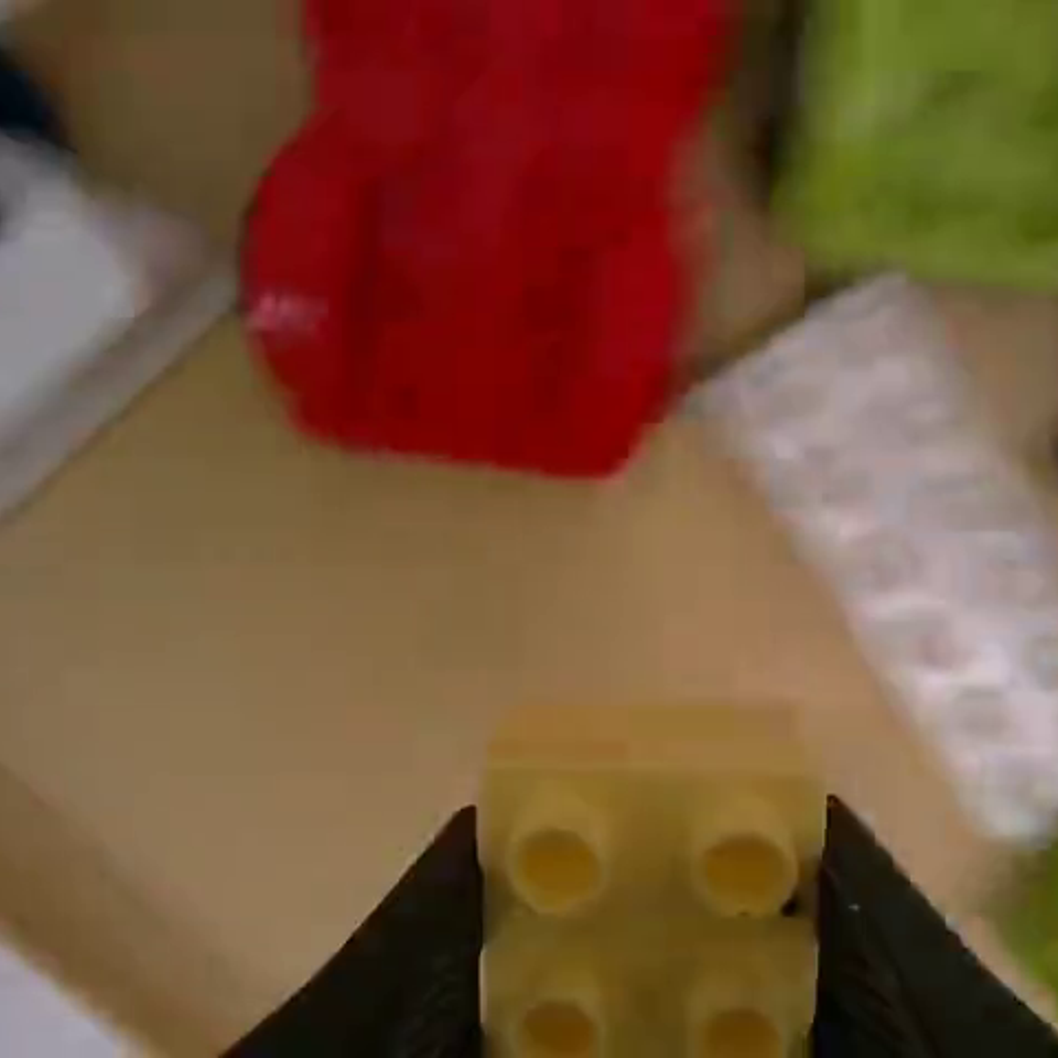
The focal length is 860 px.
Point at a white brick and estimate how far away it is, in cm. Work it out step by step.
Position in the image: (937, 552)
Edges: (852, 629), (1041, 507)
Span in pixels = √((1041 − 852)² + (629 − 507)²) = 225 px
Real span ≈ 4.2 cm
Depth = focal length × real span / span in pixels = 860 × 4.2 / 225 = 16.1 cm
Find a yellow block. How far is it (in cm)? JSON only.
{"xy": [646, 893], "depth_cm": 7.7}
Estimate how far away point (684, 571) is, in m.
0.155
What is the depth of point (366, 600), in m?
0.153
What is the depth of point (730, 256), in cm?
14.5
